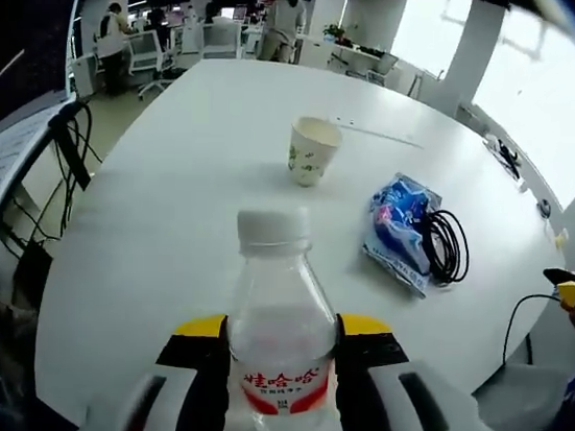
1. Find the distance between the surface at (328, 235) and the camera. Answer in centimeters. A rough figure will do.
I'd say 27 cm.
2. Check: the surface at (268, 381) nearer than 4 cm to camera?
No.
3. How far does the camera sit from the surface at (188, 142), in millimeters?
Looks like 345 mm.
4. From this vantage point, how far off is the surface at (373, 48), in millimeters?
I'd say 2561 mm.
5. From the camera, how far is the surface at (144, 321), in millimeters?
Around 165 mm.
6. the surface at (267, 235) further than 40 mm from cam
Yes.
